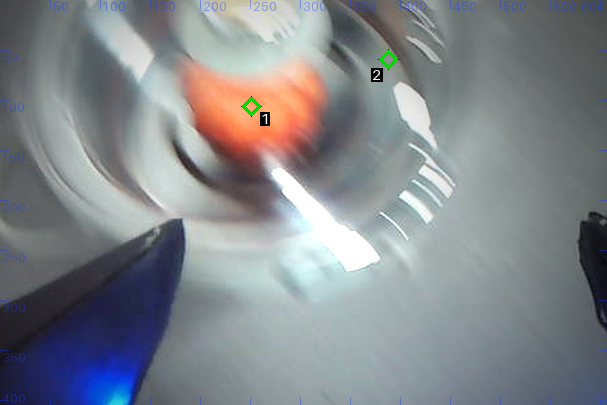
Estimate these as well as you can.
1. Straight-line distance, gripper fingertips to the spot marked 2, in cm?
30.2 centimeters.
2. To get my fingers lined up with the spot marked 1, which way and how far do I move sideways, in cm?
Left: 7.3 centimeters.
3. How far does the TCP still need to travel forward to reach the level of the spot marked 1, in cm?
19.8 centimeters.
